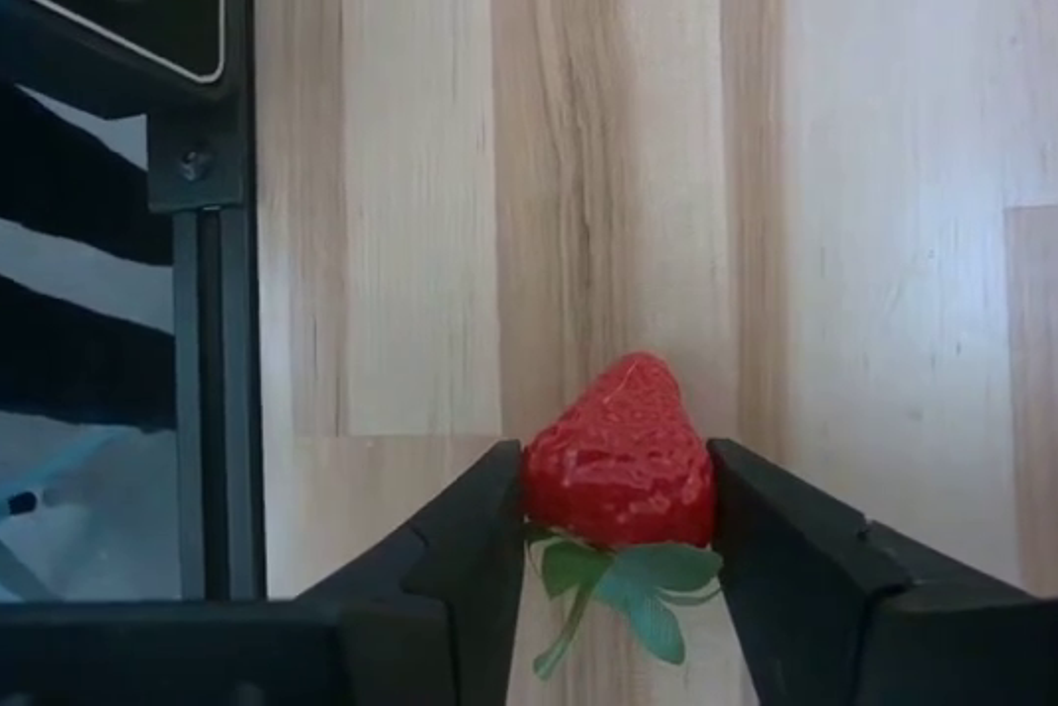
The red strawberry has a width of 2.6 cm.
